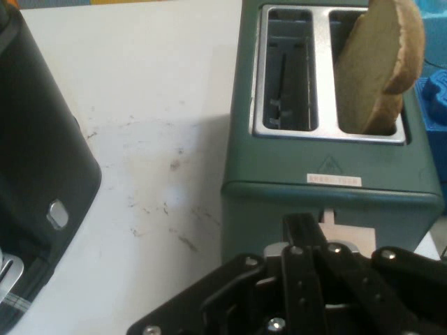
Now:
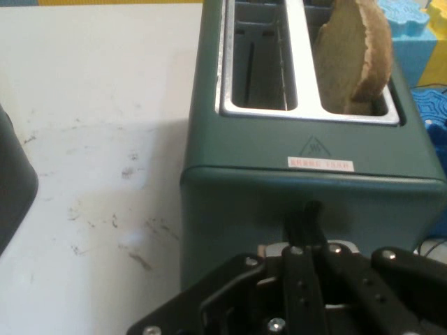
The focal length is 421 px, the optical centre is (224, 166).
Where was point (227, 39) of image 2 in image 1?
[260, 62]
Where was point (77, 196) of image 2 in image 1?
[133, 186]
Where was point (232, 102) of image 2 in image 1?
[263, 124]
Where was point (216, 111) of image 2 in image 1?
[250, 131]
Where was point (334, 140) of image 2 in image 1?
[347, 158]
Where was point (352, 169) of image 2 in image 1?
[360, 184]
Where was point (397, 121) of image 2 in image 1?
[404, 140]
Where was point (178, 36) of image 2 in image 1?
[219, 32]
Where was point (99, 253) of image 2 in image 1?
[153, 236]
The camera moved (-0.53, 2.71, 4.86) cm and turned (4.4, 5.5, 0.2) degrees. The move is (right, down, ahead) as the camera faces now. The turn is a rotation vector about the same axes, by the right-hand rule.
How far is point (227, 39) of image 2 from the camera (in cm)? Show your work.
Same point in image 1: (260, 62)
Lens distortion: small
Corrected for the turn = (260, 62) rotated by (-4.4, -5.5, -0.2) degrees = (219, 96)
Parallax in y = 96 - 39 = 57 px
Pixels from centre = 96 - 166 = -70 px
Depth = (focal length * move down - pixels from centre * move ahead) / parallax = (421 * 2.71 - (-70) * 4.86) / 57 = (1140.91 - (-340.2)) / 57 = 1481.11 / 57 = 26.0 cm
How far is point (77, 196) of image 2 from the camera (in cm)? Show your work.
Same point in image 1: (133, 186)
Lens distortion: small
Corrected for the turn = (133, 186) rotated by (-4.4, -5.5, -0.2) degrees = (89, 220)
Parallax in y = 220 - 196 = 24 px
Pixels from centre = 220 - 166 = 54 px
Depth = (focal length * move down - pixels from centre * move ahead) / parallax = (421 * 2.71 - 54 * 4.86) / 24 = (1140.91 - 262.44) / 24 = 878.47 / 24 = 36.6 cm
